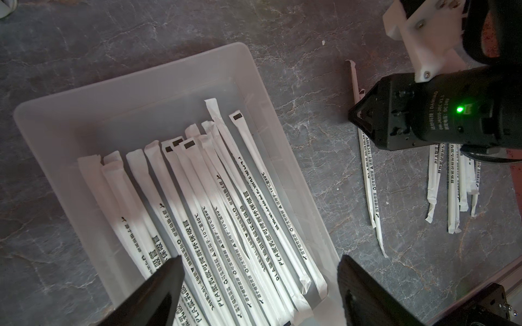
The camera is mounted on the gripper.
The side-to-side move that centers the gripper on the storage box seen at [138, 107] is five inches to the left.
Going by the hand-eye camera, the hand must shift toward the storage box up.
